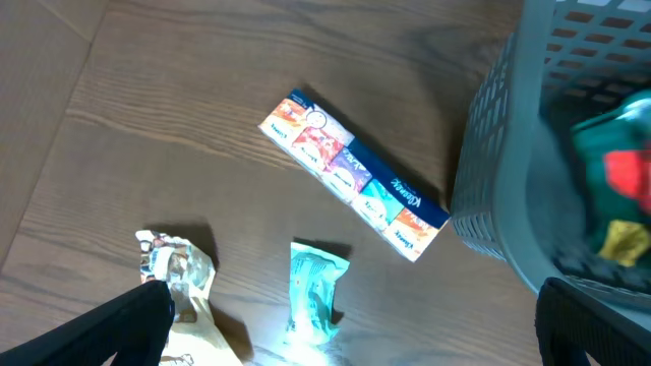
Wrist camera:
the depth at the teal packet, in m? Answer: roughly 0.418 m
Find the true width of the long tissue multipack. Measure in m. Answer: roughly 0.075 m
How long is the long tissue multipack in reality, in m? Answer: roughly 0.266 m
